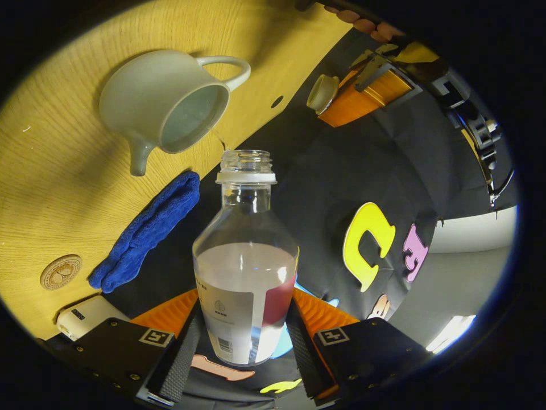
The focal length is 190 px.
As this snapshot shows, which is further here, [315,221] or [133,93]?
[315,221]

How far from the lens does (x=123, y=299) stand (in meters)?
0.307

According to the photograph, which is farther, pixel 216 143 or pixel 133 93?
pixel 216 143

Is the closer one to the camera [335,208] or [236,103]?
[236,103]

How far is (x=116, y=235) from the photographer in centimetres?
21.1

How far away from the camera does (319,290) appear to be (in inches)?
19.89

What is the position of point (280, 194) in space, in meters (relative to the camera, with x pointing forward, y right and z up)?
(0.515, 0.021, 0.034)

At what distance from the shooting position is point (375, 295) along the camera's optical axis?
63.4 cm

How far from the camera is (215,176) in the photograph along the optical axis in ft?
1.556

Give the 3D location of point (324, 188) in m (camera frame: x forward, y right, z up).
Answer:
(0.574, 0.170, 0.060)

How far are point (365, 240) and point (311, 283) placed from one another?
277mm

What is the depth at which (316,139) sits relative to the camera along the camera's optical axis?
1.841ft

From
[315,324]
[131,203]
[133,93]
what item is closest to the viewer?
[133,93]

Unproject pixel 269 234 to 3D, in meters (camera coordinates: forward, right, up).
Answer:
(0.093, -0.001, -0.017)

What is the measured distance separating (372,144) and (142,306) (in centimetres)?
98.5

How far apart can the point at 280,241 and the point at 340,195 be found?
555mm

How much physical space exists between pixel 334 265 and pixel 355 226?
0.165 metres

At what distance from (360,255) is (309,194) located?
0.315 m

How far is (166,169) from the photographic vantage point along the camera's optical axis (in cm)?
25.8

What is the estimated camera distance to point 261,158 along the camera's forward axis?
9.2cm

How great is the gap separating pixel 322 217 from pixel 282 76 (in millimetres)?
461

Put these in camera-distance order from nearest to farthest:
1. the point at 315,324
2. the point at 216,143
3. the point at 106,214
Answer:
the point at 315,324 < the point at 106,214 < the point at 216,143

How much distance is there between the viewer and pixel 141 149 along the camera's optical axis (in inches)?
2.97
